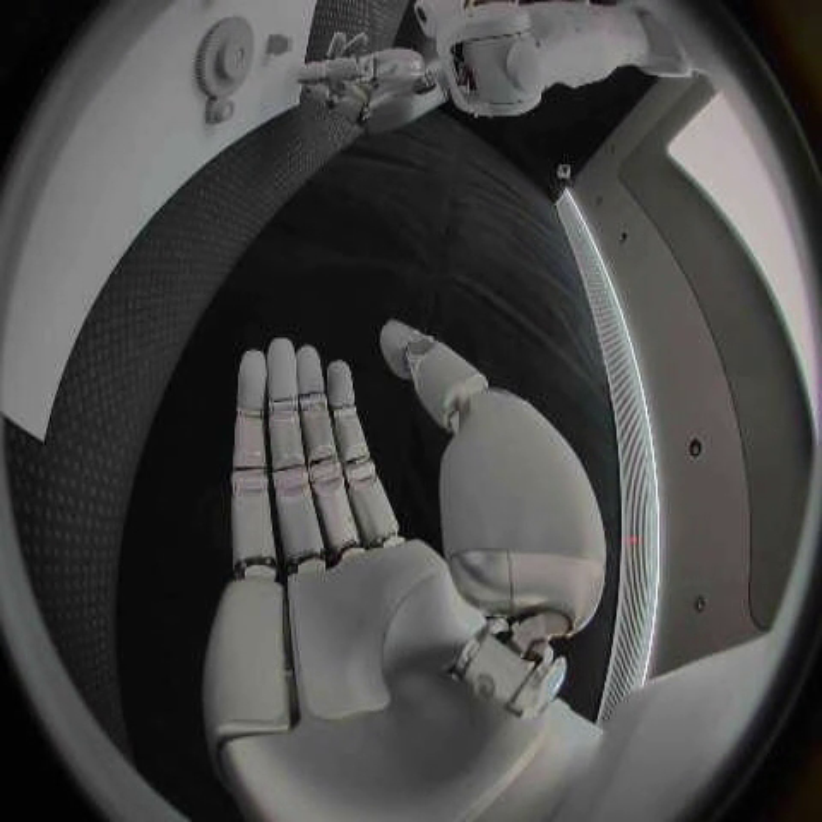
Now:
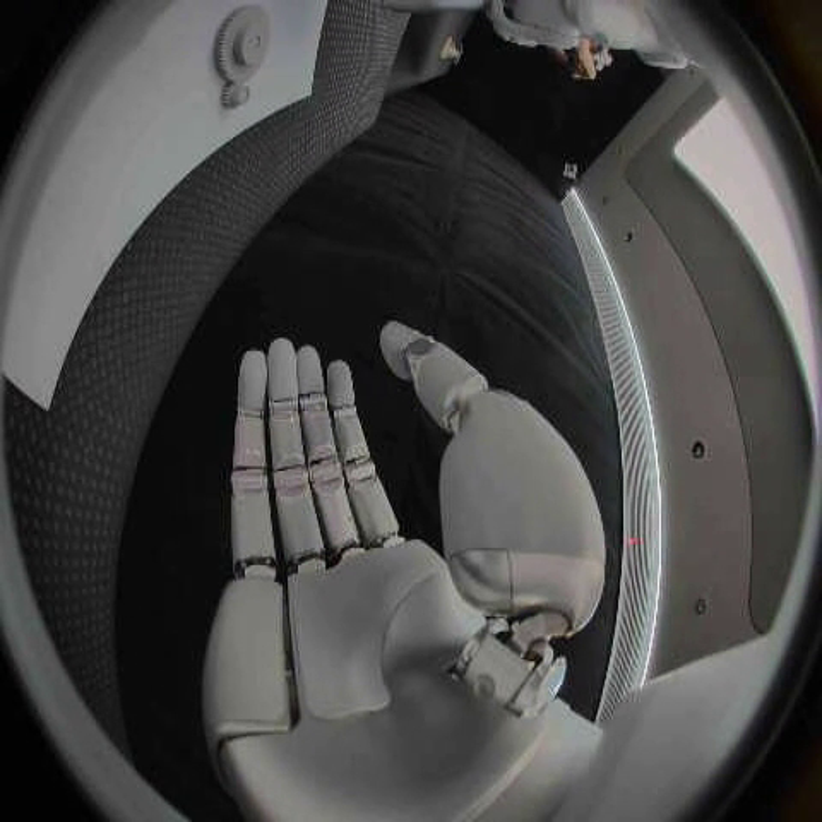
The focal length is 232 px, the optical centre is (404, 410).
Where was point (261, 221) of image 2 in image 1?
[252, 233]
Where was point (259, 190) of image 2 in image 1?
[250, 202]
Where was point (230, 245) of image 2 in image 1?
[221, 259]
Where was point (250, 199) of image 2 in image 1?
[241, 211]
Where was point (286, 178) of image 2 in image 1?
[278, 188]
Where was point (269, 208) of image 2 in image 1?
[261, 219]
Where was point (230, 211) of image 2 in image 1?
[220, 225]
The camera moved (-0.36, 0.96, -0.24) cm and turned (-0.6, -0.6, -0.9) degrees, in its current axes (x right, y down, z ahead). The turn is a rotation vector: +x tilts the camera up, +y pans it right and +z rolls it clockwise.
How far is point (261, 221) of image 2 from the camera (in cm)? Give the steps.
In image 1: (252, 233)
Lens distortion: too large to triangulate
Estimated depth ≈ 25.4 cm
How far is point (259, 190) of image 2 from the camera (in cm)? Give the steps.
In image 1: (250, 202)
Lens distortion: too large to triangulate
Estimated depth ≈ 21.5 cm
